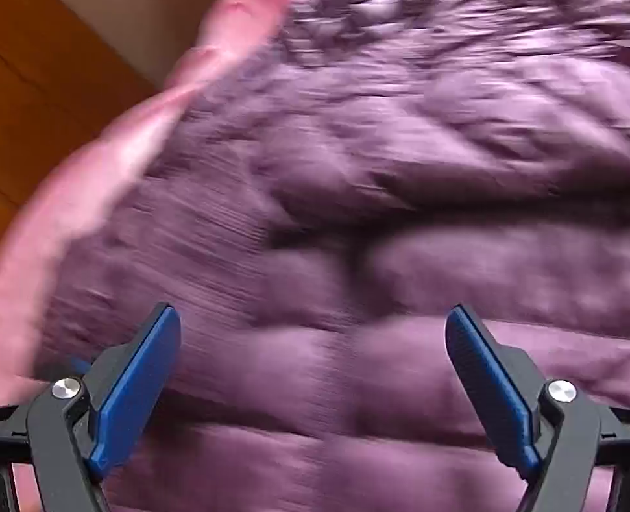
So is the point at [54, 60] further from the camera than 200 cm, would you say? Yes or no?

No

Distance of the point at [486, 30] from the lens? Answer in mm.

It's roughly 193 mm from the lens.

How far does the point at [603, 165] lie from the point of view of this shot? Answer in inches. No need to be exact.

5 in from the camera.

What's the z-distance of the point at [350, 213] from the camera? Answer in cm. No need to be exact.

The depth is 19 cm.

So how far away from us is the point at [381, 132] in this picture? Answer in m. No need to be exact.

The camera is 0.19 m from the point at [381, 132].

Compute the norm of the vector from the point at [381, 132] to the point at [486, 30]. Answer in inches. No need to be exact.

Approximately 4 in.

